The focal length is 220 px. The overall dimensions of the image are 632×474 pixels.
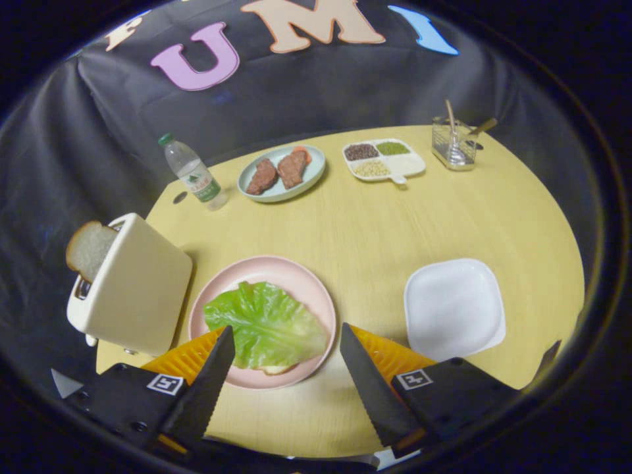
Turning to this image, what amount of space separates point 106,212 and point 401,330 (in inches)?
39.25

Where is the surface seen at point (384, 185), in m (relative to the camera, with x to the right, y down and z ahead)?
(0.139, -0.119, 0.410)

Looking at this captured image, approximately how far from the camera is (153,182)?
74.0 centimetres

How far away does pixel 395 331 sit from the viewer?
0.23 m

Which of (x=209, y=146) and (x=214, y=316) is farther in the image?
(x=209, y=146)

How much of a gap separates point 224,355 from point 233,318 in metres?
0.17

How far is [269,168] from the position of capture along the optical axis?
0.51 meters

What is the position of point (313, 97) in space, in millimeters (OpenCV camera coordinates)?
(8, -535, 576)

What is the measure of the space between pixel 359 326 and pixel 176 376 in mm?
227

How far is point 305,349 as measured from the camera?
226mm

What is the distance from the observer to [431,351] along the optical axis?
19.7cm

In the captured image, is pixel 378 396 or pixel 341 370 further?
pixel 341 370

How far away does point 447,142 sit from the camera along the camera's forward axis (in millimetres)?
354

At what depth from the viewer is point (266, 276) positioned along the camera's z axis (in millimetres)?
319

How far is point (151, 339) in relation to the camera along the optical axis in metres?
0.23

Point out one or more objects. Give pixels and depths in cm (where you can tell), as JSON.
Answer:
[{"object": "cream toaster", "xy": [136, 284], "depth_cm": 22.6}, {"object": "water bottle", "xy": [193, 175]}, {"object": "round wooden table", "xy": [376, 224], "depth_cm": 35.1}, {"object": "white square tray", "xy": [453, 308], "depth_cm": 22.5}, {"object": "green lettuce leaf", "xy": [264, 325], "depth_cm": 24.9}, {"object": "pink plate", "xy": [311, 284], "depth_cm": 28.7}]

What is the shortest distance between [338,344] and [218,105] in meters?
0.84

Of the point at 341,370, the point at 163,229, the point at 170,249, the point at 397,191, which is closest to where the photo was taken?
the point at 341,370
